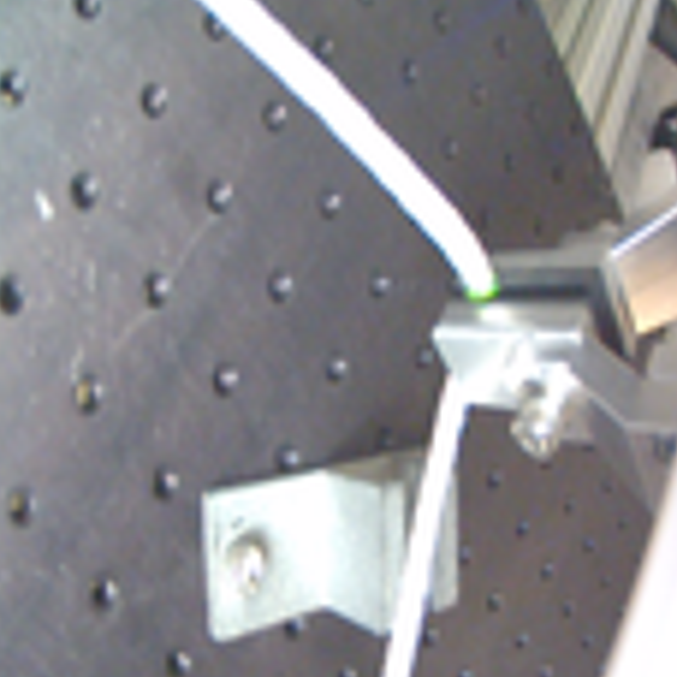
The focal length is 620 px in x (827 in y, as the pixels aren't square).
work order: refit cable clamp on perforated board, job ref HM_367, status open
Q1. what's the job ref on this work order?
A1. it's HM_367

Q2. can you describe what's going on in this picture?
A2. a white cable runs over a dark board covered in a grid of small holes and goes through a metal clamp on the right. a bent metal bracket sits on the board near the bottom, and some pale framing shows in the top right corner. the picture is pretty blurry.

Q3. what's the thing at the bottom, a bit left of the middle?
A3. it's a bent metal bracket with a screw in it.

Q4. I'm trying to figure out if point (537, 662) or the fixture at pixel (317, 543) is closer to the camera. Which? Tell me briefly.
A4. The fixture at pixel (317, 543) is closer to the camera.

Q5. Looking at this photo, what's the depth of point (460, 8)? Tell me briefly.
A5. Around 21.4 centimetres.

